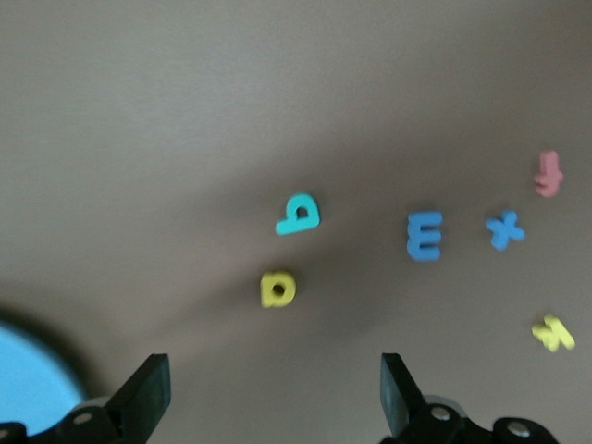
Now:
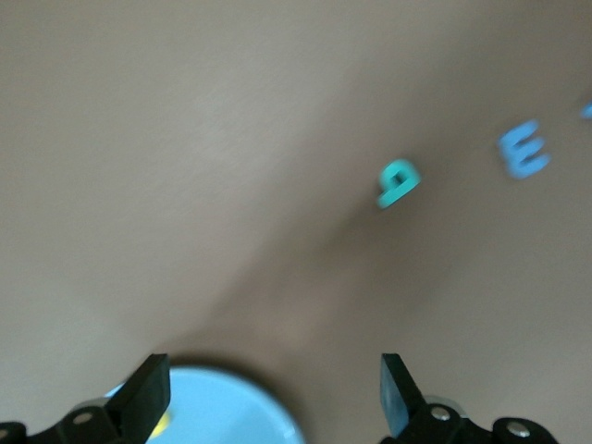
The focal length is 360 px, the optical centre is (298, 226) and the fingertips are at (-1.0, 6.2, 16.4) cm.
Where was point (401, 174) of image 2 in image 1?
[304, 209]
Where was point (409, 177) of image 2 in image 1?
[310, 215]
